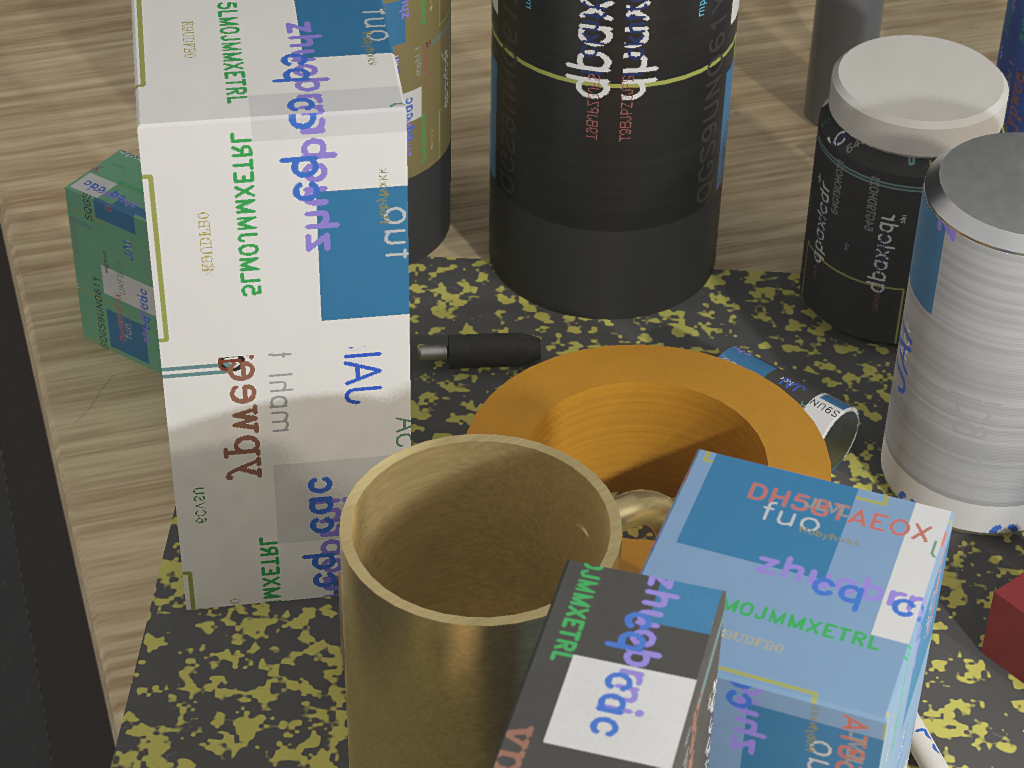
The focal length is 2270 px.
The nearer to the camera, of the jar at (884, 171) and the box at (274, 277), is the box.
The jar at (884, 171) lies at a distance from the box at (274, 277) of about 10 inches.
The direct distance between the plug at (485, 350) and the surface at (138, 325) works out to 5 inches.
